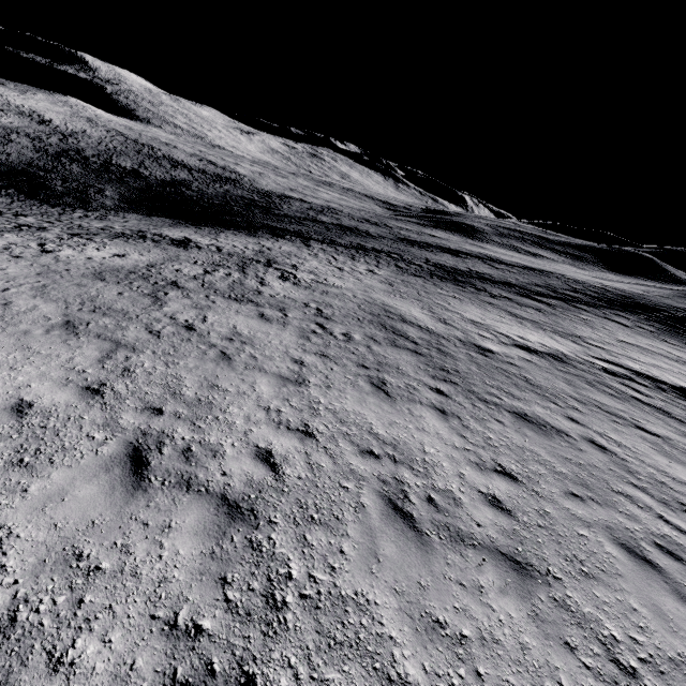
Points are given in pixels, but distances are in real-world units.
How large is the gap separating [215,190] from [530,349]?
237ft

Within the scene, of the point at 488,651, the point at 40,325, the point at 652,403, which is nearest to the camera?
the point at 488,651

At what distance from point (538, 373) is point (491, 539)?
10.2 metres

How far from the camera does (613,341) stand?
22234 millimetres

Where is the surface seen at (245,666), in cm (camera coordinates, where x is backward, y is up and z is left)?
(-324, -305, 92)

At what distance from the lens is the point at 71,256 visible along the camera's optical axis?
16203mm

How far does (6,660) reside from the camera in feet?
9.57

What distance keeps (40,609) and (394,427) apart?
6.02 m

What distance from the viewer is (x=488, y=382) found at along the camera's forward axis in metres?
11.5

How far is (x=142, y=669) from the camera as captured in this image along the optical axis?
3.06 m

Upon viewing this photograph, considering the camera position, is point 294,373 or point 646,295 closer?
point 294,373

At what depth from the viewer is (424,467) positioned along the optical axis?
6.55 meters

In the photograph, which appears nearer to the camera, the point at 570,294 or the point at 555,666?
the point at 555,666

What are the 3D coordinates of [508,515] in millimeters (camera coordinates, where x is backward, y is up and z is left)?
(-5875, -2947, -2837)

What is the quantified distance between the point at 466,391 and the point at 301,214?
2298 inches

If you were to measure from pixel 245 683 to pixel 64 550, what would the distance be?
2.46 meters

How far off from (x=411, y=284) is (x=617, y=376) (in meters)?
14.8

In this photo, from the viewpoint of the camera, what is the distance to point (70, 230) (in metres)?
25.0

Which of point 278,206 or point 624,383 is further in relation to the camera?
point 278,206

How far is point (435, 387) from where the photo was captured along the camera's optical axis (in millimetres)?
10188

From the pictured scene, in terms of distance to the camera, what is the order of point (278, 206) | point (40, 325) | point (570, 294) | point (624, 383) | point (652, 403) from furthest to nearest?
point (278, 206), point (570, 294), point (624, 383), point (652, 403), point (40, 325)

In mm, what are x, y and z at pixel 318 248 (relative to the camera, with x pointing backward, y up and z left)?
(-36938, 10216, 2597)

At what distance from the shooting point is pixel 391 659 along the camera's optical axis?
3539 mm
